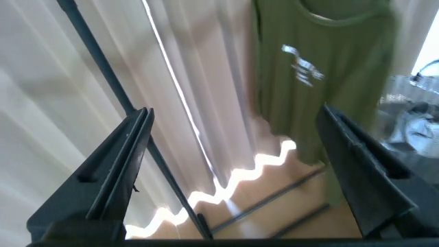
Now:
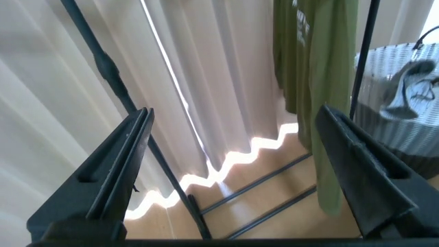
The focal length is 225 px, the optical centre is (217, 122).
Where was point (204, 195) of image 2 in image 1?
[212, 213]
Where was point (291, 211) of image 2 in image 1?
[295, 230]
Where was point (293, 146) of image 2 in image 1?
[296, 163]
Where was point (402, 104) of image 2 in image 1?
[402, 140]
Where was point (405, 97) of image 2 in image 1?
[404, 133]
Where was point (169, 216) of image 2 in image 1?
[179, 234]
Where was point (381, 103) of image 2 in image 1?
[382, 135]
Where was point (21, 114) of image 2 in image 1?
[51, 151]
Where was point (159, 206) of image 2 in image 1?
[169, 223]
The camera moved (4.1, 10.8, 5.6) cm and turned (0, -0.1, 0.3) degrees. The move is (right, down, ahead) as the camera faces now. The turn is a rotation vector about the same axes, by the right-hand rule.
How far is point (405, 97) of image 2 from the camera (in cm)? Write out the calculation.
Same point in image 1: (404, 133)
Lens distortion: small
Corrected for the turn = (404, 133) rotated by (0, 0.1, -0.3) degrees = (405, 132)
Parallax in y = 132 - 97 = 35 px
Pixels from centre = 132 - 122 = 10 px
Depth = (focal length · move down - pixels from centre · move ahead) / parallax = (225 · 10.8 - 10 · 5.6) / 35 = (2430 - 56) / 35 = 2374 / 35 = 67.8 cm
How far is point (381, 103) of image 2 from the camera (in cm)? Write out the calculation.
Same point in image 1: (382, 135)
Lens distortion: small
Corrected for the turn = (382, 135) rotated by (0, 0.1, -0.3) degrees = (383, 134)
Parallax in y = 134 - 103 = 31 px
Pixels from centre = 134 - 122 = 12 px
Depth = (focal length · move down - pixels from centre · move ahead) / parallax = (225 · 10.8 - 12 · 5.6) / 31 = (2430 - 67.2) / 31 = 2362.8 / 31 = 76.2 cm
